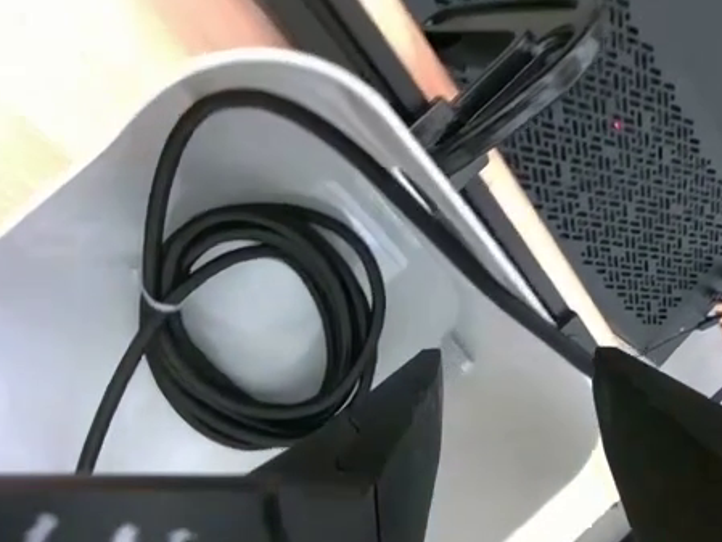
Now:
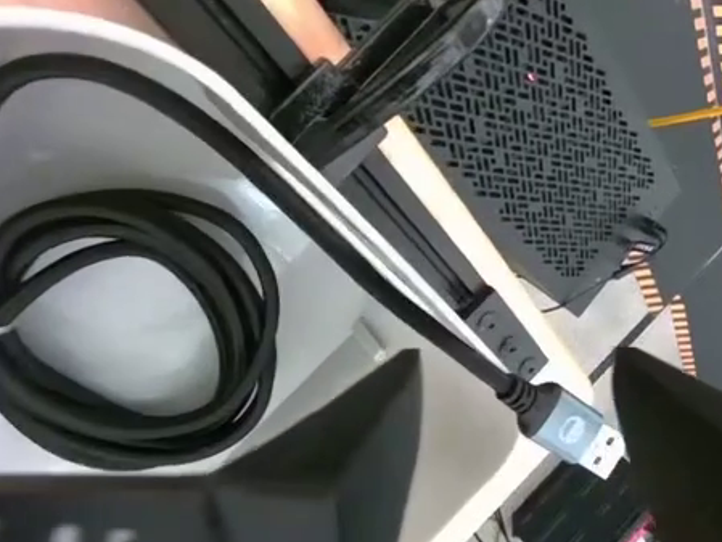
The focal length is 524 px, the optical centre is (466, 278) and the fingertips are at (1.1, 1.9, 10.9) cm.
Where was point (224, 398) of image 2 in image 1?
[328, 391]
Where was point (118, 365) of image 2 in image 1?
[247, 356]
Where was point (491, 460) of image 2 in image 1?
[559, 478]
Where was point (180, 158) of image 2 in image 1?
[317, 180]
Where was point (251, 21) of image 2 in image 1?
[382, 64]
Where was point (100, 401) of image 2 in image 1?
[230, 385]
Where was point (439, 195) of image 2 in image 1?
[530, 227]
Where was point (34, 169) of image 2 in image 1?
[209, 184]
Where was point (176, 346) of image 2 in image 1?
[293, 344]
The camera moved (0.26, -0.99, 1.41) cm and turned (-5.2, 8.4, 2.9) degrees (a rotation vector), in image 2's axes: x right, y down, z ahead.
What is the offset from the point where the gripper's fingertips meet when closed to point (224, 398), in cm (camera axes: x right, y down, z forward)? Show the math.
Same point in image 1: (328, 391)
Lens distortion: small
With the camera's turn undone = (328, 391) rotated by (5.2, -8.4, -2.9) degrees = (250, 355)
Disparity in y = 355 - 398 = -43 px
Pixels from centre = 355 - 278 = 77 px
Depth = (focal length × move down - pixels from centre × move ahead) / disparity = (524 × (-0.99) - 77 × 1.41) / (-43) = (-518.76 - 108.57) / (-43) = -627.33 / (-43) = 14.6 cm
Right of the camera = (x - centre x) × depth / focal length = (224 - 466) × 14.6 / 524 = -6.7 cm
Down from the camera = (y - centre y) × depth / focal length = (398 - 278) × 14.6 / 524 = 3.3 cm
From the fingertips = (right, down, depth) - fingertips = (-6.7, 3.3, 14.6) - (1.1, 1.9, 10.9) = (-7.8, 1.4, 3.7) cm
Between the fingers? no
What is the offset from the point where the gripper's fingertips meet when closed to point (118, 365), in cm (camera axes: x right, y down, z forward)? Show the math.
Same point in image 1: (247, 356)
Lens distortion: small
With the camera's turn undone = (247, 356) rotated by (5.2, -8.4, -2.9) degrees = (157, 326)
Disparity in x = 157 - 118 = 39 px
Pixels from centre = 157 - 466 = -309 px
Depth = (focal length × move right - pixels from centre × move ahead) / disparity = (524 × 0.26 - (-309) × 1.41) / 39 = (136.24 - (-435.69)) / 39 = 571.93 / 39 = 14.7 cm
Right of the camera = (x - centre x) × depth / focal length = (118 - 466) × 14.7 / 524 = -9.8 cm
Down from the camera = (y - centre y) × depth / focal length = (365 - 278) × 14.7 / 524 = 2.4 cm
From the fingertips = (right, down, depth) - fingertips = (-9.8, 2.4, 14.7) - (1.1, 1.9, 10.9) = (-10.9, 0.5, 3.8) cm
Between the fingers? no
